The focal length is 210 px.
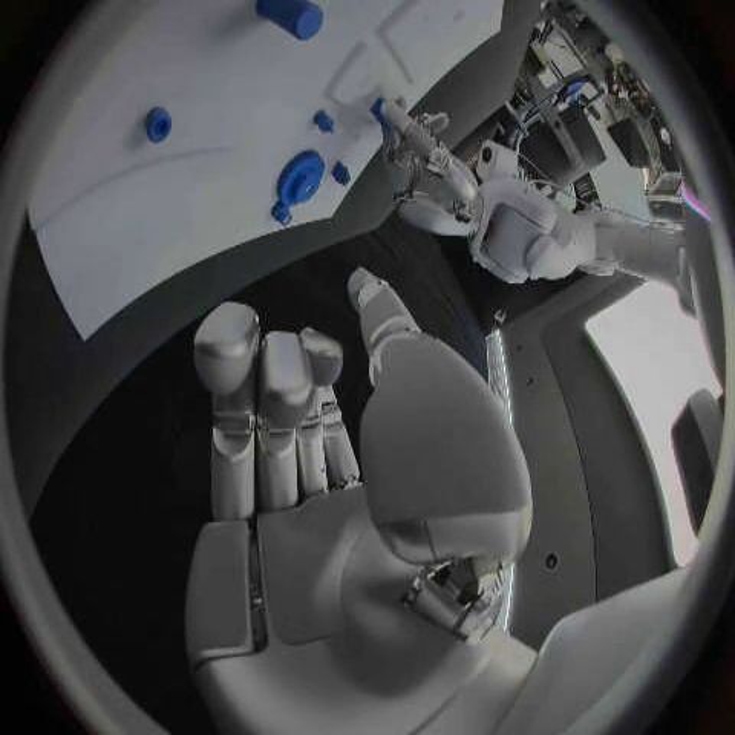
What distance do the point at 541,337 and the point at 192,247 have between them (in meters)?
2.69

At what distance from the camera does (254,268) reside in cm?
30.4

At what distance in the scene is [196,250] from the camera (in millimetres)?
154

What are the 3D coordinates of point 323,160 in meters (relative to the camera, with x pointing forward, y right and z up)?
(0.200, -0.045, 0.202)

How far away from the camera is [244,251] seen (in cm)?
24.6

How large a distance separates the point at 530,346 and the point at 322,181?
8.170 feet

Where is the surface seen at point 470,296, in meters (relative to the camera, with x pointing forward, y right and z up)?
(2.331, 1.379, 0.722)

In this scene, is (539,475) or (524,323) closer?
(539,475)

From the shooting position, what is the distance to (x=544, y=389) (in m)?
1.48

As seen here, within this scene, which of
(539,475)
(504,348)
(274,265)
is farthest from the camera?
(504,348)

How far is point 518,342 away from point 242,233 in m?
2.68

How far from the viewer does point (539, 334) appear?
1799 mm

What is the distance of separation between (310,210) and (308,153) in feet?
0.39

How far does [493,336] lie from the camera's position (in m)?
2.35

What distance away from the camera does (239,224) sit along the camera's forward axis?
7.12 inches

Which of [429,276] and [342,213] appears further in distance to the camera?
[429,276]

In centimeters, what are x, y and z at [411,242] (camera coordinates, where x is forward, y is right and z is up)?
(170.8, 45.0, 90.6)

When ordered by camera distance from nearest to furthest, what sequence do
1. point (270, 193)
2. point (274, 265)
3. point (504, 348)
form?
1. point (270, 193)
2. point (274, 265)
3. point (504, 348)

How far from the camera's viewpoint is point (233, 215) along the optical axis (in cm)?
16.3

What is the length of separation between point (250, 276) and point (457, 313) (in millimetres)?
2114

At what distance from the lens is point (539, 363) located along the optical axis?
163.6 cm

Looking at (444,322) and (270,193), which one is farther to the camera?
(444,322)

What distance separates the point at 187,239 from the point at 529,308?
3.09 m
